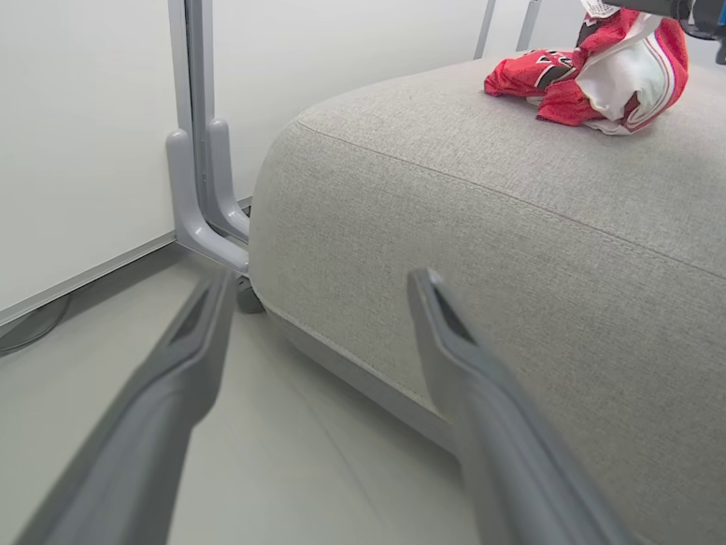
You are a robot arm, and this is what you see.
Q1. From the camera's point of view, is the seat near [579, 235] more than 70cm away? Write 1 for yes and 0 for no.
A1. 0

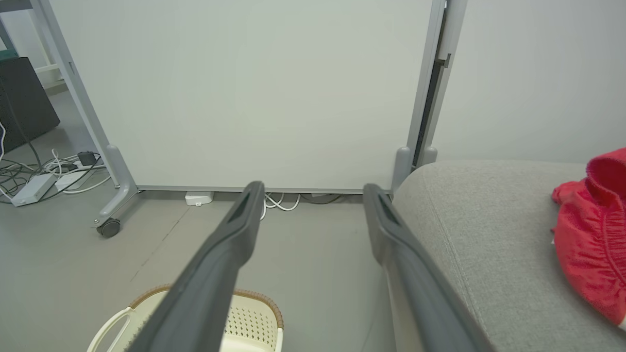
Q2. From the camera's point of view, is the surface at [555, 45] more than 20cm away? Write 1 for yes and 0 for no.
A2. 1

